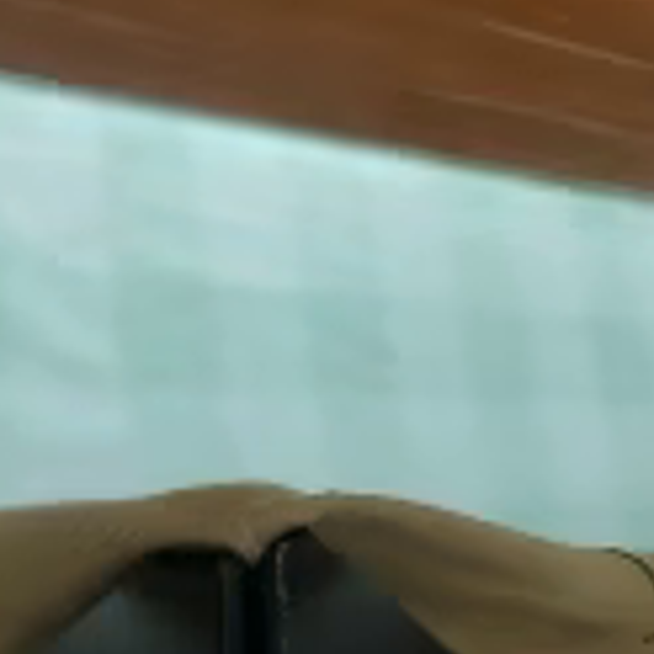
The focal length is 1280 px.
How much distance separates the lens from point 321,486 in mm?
455

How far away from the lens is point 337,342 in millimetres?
483

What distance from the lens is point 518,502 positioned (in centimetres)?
51.1

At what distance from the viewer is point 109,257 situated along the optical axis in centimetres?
43.3

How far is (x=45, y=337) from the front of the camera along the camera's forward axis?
0.410 metres

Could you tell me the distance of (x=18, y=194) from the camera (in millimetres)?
420

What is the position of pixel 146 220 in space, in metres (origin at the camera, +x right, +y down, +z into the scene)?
(-0.063, -0.037, 0.447)

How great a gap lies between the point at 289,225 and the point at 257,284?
0.031 meters

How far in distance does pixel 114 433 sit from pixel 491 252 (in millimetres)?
209

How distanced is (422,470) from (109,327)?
0.136 m

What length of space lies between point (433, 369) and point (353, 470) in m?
0.064

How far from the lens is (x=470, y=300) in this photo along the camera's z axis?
21.05 inches

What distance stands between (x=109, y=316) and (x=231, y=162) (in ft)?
0.285

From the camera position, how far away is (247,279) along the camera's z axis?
467mm

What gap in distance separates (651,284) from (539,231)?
7.3 cm

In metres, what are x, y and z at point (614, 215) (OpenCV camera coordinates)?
(0.136, -0.053, 0.614)

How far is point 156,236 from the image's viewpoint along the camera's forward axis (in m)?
0.448

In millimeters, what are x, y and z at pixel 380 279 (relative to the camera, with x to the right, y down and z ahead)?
(21, -19, 508)
